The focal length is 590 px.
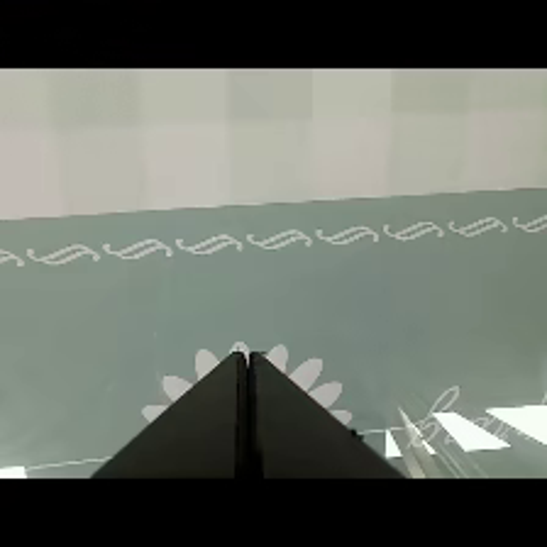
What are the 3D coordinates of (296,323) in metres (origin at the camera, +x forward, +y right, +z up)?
(0.305, 0.022, -0.021)

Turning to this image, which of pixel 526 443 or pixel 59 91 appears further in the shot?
pixel 526 443

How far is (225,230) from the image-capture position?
285mm

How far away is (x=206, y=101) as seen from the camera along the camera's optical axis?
0.868ft

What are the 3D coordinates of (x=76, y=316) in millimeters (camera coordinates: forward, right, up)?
(286, -87, -16)

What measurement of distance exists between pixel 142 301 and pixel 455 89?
0.182 metres

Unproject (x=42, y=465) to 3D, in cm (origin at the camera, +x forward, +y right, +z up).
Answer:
(30.7, -11.1, -9.6)

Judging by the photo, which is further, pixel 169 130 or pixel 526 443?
pixel 526 443

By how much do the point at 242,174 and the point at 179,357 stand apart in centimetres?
9.8

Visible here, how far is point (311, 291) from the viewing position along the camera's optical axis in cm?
30.1

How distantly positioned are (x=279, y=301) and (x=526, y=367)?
15.1 cm

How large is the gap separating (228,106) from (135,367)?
13.7 centimetres

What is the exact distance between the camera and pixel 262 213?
285mm

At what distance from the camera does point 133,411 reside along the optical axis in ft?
1.002

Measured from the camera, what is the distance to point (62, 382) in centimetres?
29.5

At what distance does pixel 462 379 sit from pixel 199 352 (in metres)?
0.149

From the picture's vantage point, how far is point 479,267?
310 mm

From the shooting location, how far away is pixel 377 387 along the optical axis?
323mm

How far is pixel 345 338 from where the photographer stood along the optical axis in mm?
312

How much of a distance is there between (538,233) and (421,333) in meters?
0.081
